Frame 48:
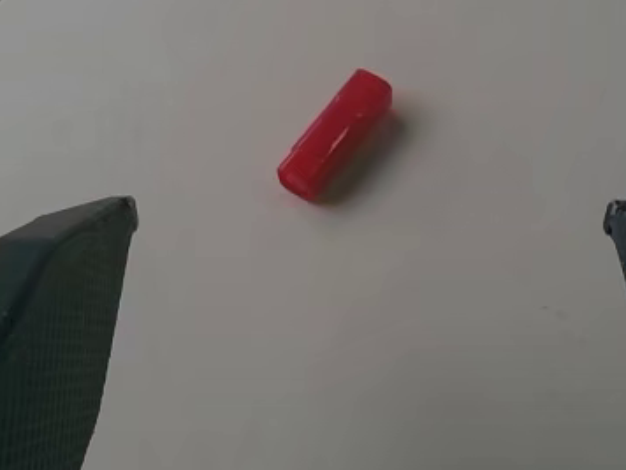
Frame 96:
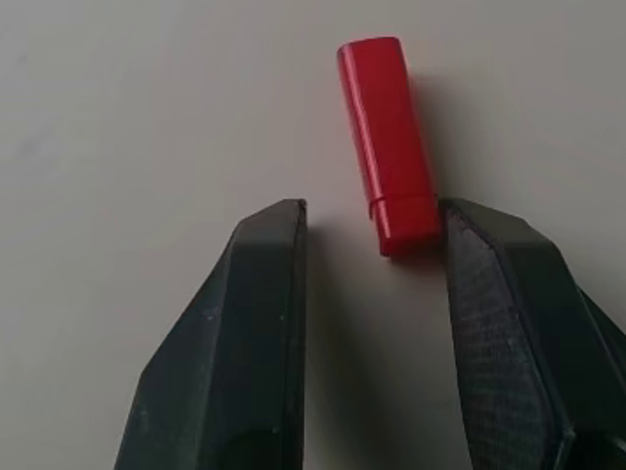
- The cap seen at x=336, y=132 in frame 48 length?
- 3.3cm
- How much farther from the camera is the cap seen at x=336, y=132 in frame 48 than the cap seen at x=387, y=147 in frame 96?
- 5.5cm
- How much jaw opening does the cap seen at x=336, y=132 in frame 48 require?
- 1.1cm
